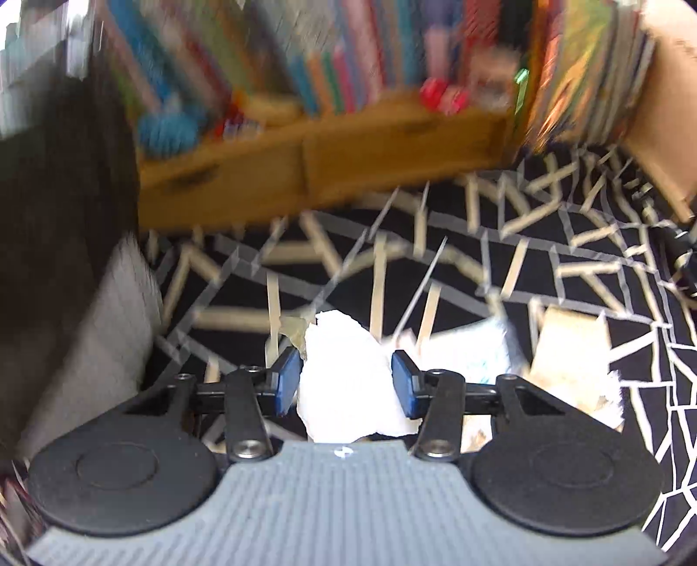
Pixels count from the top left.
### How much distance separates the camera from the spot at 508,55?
Around 25.0cm.

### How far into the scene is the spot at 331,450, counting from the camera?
Around 6.1cm.

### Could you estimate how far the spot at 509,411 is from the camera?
Around 7.1cm.

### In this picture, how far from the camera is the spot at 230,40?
Around 23.0cm.

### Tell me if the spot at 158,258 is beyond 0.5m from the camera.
No.

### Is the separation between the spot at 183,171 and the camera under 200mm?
No.

